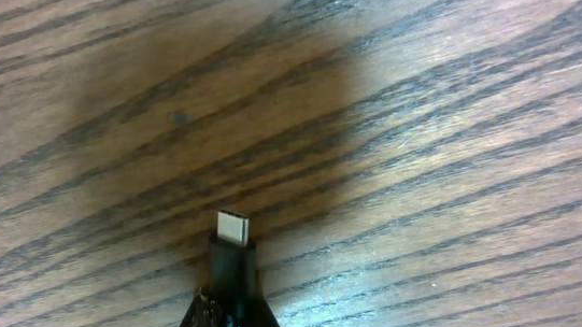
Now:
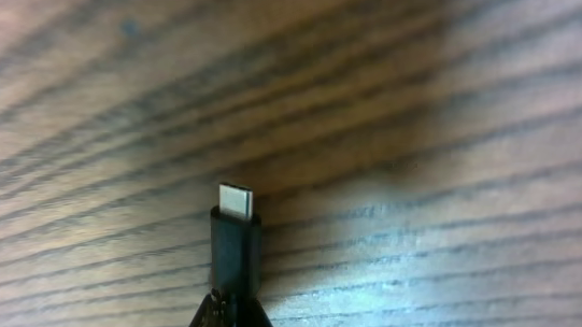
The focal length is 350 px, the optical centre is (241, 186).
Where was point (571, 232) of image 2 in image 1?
[553, 267]
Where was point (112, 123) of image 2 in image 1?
[156, 199]
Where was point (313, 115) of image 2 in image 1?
[342, 185]
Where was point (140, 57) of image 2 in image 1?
[189, 142]
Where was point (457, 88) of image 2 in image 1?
[456, 159]
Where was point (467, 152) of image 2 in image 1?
[467, 208]
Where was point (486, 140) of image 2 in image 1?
[481, 197]
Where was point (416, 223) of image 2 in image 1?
[432, 270]
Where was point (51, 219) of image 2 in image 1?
[79, 297]
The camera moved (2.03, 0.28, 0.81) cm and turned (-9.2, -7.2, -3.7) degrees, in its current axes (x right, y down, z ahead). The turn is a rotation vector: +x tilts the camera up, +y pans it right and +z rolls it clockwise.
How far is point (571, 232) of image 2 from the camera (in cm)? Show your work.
In image 1: (553, 267)
Lens distortion: small
With the camera's turn undone = (553, 267) rotated by (9.2, 7.2, 3.7) degrees = (625, 239)
Shift in x = 625 - 571 = 54 px
Pixels from centre = 625 - 241 = 384 px
Depth = (focal length * move right - pixels from centre * move ahead) / shift = (350 * 2.03 - 384 * 0.81) / 54 = (710.5 - 311.04) / 54 = 399.46 / 54 = 7.4 cm
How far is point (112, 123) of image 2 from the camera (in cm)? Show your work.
In image 1: (156, 199)
Lens distortion: small
With the camera's turn undone = (156, 199) rotated by (9.2, 7.2, 3.7) degrees = (202, 139)
Shift in x = 202 - 112 = 90 px
Pixels from centre = 202 - 241 = -39 px
Depth = (focal length * move right - pixels from centre * move ahead) / shift = (350 * 2.03 - (-39) * 0.81) / 90 = (710.5 - (-31.59)) / 90 = 742.09 / 90 = 8.2 cm
